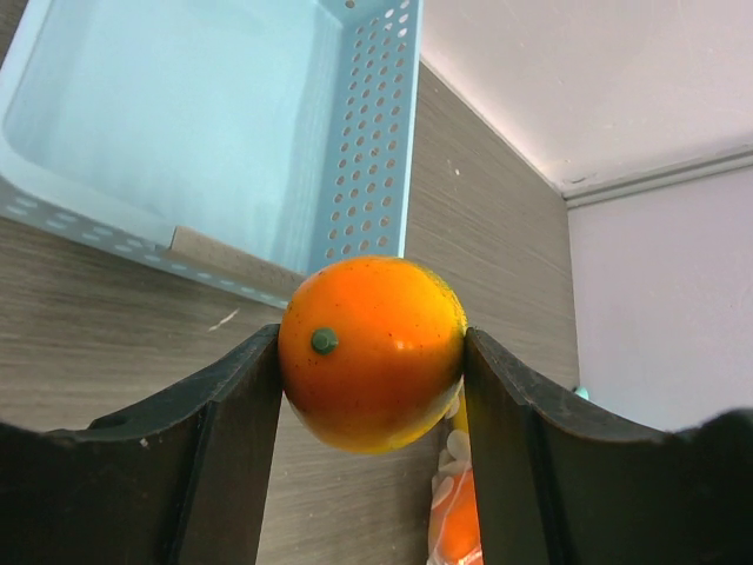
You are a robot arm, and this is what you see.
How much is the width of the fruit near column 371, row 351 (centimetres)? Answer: 5.0 cm
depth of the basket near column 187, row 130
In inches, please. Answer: 11.1 in
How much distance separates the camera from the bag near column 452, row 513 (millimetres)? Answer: 355 mm
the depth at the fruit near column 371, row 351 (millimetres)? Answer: 115 mm
